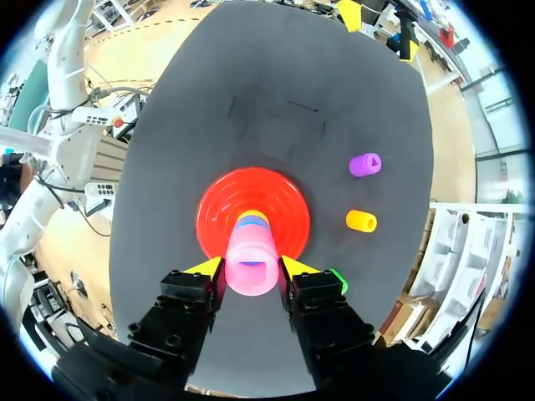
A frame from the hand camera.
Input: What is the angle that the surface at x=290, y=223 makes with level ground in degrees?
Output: 5
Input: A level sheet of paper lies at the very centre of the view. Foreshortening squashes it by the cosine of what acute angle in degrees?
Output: 3
